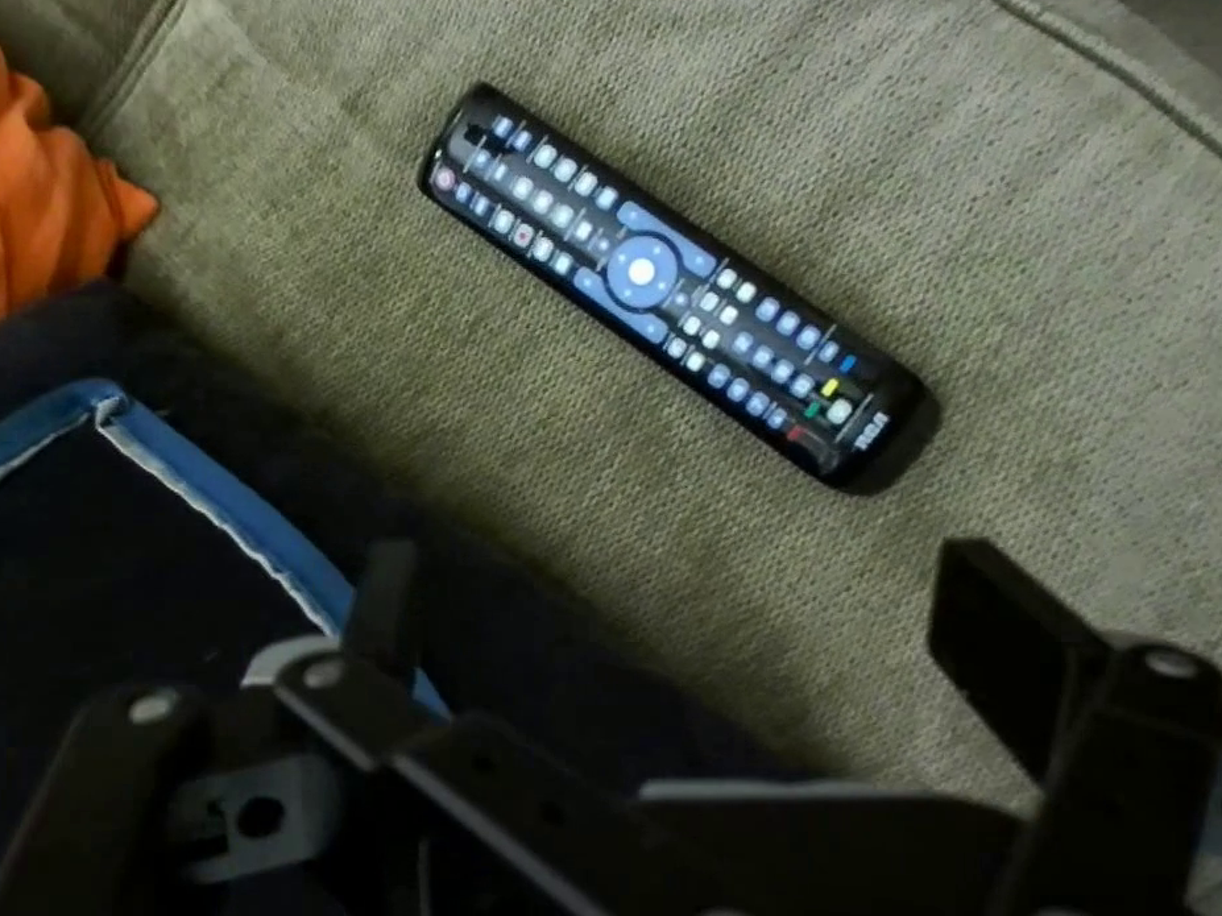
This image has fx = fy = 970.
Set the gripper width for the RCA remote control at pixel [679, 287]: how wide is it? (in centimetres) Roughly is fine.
Best guess: 4 cm.
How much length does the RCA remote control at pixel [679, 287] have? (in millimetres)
About 191 mm, I think.
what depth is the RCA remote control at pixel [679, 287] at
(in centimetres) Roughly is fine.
33 cm or so.
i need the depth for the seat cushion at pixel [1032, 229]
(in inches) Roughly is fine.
The camera is 13 in from the seat cushion at pixel [1032, 229].
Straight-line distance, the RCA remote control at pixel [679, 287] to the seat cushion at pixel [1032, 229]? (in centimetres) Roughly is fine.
It's about 12 cm.
